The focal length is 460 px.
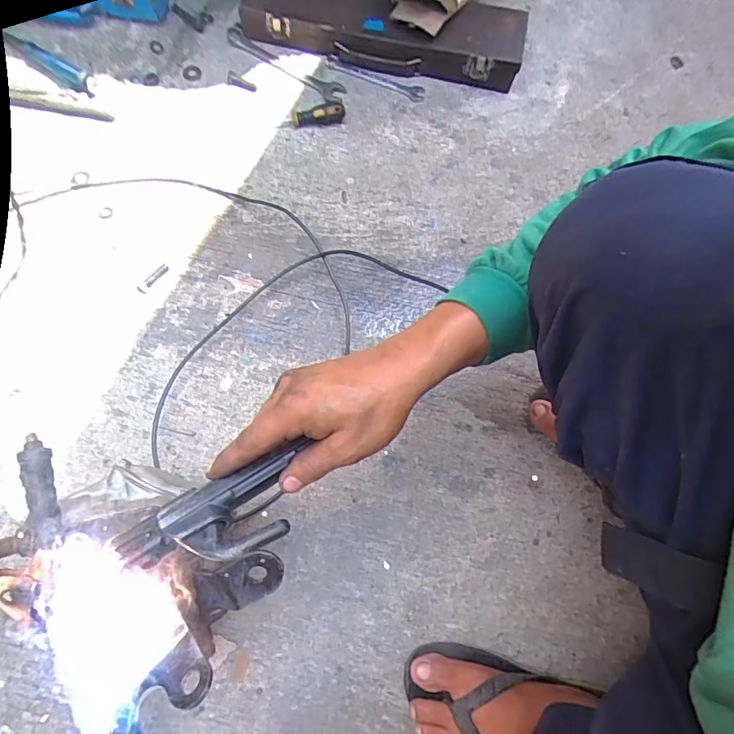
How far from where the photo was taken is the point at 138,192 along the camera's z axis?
0.67 m

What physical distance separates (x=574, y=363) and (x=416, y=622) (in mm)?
391

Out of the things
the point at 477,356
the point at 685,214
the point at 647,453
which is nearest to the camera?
the point at 685,214

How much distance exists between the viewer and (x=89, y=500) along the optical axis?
40.1 cm

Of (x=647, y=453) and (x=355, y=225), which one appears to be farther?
(x=355, y=225)

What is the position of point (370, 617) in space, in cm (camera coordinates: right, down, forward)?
(0.4, 27.1, 50.1)

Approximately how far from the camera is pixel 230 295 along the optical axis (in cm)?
61.3

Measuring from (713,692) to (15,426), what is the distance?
2.258 feet

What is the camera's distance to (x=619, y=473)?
0.26 meters

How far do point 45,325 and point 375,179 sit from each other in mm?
491

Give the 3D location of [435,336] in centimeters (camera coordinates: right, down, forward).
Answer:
(4.8, -2.1, 32.1)

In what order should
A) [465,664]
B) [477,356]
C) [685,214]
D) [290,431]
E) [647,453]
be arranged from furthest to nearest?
1. [465,664]
2. [477,356]
3. [290,431]
4. [647,453]
5. [685,214]

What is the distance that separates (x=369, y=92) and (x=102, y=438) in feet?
2.12

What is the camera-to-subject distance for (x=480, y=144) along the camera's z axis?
2.359 feet

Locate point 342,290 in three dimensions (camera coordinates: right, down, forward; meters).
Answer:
(-0.033, -0.102, 0.617)

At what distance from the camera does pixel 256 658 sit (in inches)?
19.20

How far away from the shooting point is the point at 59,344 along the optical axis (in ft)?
1.93

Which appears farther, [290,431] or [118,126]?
[118,126]

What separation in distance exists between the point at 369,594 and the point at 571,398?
37.0 cm

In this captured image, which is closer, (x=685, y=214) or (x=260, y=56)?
(x=685, y=214)

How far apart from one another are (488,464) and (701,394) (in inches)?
14.58

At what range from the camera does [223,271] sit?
24.55 inches

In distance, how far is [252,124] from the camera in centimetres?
72.0
